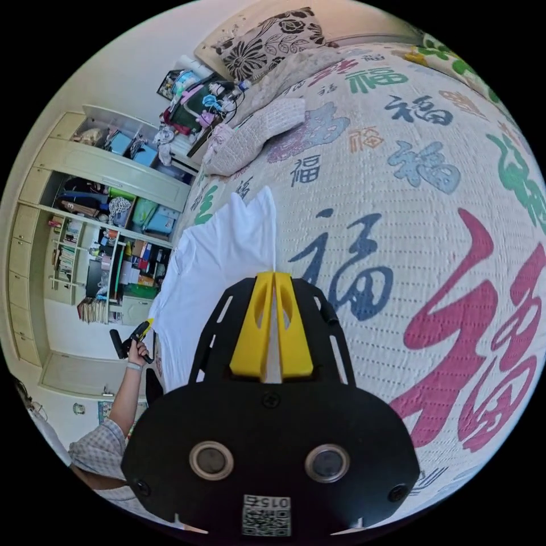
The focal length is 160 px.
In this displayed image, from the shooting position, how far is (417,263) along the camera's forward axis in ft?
0.351

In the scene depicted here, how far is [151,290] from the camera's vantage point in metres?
2.026

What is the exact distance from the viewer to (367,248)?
14.1 centimetres

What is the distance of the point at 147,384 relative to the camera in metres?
0.576

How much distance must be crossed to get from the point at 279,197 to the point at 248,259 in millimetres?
113

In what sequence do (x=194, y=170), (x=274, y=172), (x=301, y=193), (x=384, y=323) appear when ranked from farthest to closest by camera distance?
(x=194, y=170), (x=274, y=172), (x=301, y=193), (x=384, y=323)

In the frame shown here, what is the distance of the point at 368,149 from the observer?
0.150 m

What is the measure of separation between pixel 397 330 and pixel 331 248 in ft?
0.343

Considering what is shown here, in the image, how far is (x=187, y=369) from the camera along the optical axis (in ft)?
1.131

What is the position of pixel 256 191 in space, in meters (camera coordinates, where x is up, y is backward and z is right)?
(0.167, -0.289, -0.036)

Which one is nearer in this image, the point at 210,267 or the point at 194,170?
the point at 210,267

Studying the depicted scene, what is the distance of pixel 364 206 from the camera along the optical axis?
14.9 cm

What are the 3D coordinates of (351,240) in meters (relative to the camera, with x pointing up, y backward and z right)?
(0.038, -0.153, 0.081)

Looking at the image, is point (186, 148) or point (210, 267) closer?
point (210, 267)

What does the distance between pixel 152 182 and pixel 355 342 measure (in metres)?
2.553

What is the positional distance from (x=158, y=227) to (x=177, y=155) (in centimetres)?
115.0

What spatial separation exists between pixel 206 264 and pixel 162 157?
1689 mm

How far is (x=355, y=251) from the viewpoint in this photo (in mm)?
149

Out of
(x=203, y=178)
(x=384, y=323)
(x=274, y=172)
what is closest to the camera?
(x=384, y=323)

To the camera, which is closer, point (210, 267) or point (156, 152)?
point (210, 267)

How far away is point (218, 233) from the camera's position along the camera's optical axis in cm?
34.3

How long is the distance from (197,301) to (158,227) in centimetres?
225.9

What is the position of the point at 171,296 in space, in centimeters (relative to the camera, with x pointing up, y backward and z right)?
(-7.1, -51.5, -37.7)
